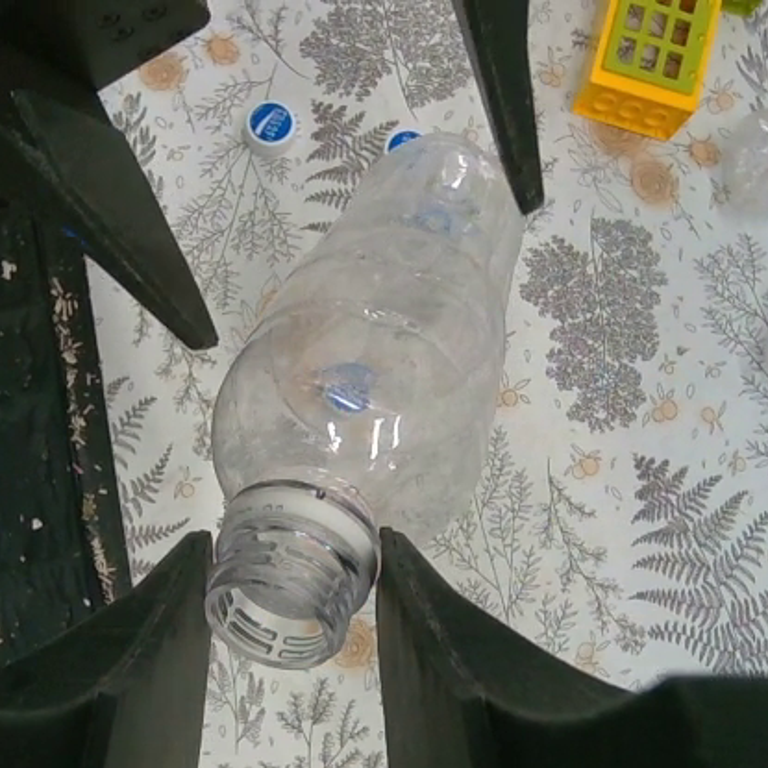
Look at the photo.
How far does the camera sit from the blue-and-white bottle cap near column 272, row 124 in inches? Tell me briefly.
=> Around 16.6 inches.
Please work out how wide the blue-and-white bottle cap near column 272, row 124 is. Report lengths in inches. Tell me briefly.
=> 1.2 inches, roughly.
